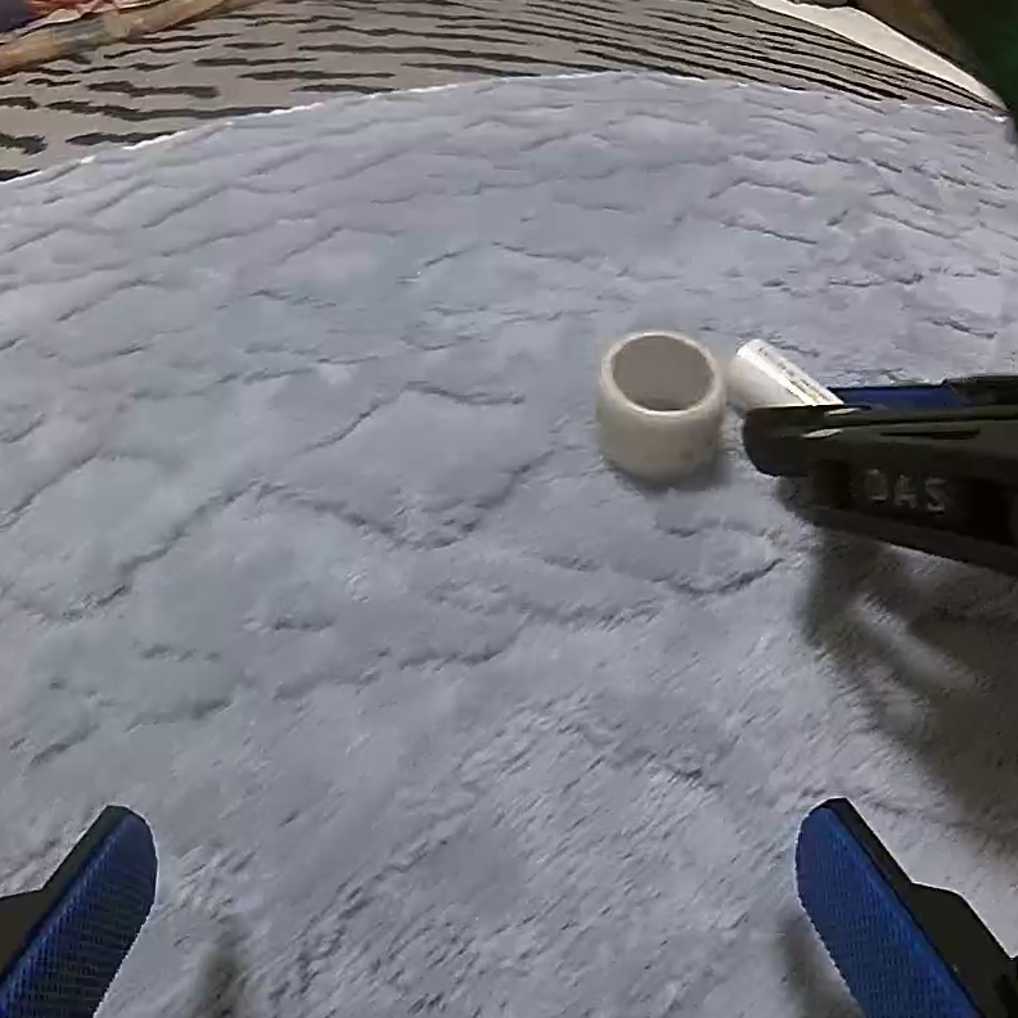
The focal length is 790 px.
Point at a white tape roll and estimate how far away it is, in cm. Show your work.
Position in the image: (660, 404)
Edges: (662, 330), (662, 486)
Span in the image = 486 - 330 = 156 px
True span ≈ 4.1 cm
Distance from the camera = focal length * true span / span in the image = 790 * 4.1 / 156 = 20.8 cm
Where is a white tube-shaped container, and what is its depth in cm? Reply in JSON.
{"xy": [775, 377], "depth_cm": 19.1}
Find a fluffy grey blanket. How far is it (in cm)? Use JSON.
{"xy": [287, 597], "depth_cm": 18.0}
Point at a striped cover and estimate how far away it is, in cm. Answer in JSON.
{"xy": [414, 43], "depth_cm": 63.4}
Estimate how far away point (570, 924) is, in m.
0.130
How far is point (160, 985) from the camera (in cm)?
12.1
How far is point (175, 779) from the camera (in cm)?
14.9
